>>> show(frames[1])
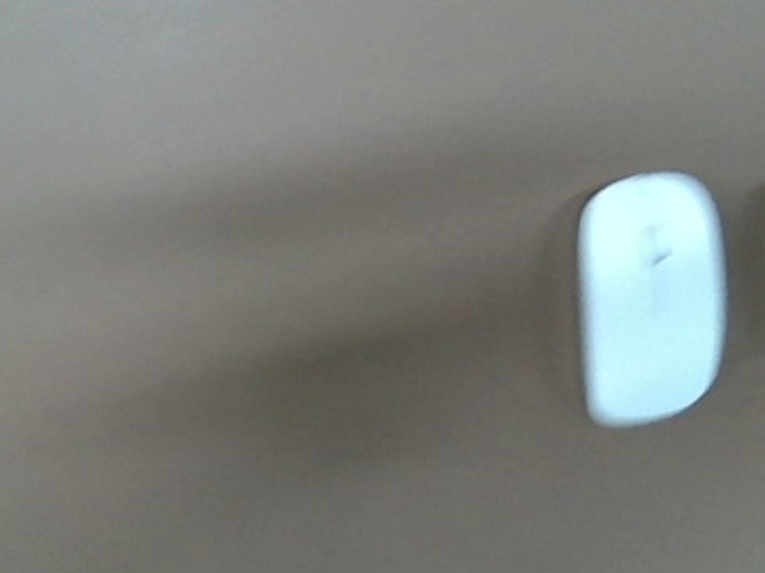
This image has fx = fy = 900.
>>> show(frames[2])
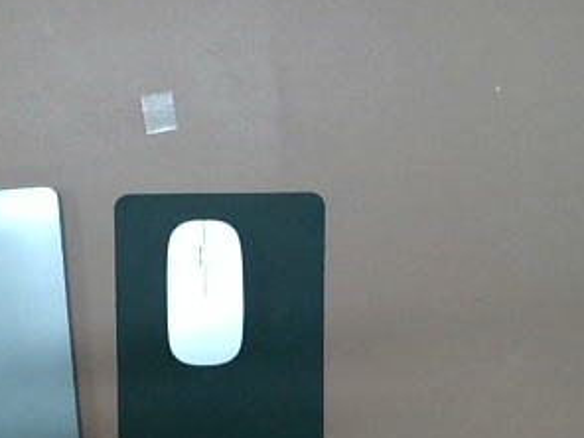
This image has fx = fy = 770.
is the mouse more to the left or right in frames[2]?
left
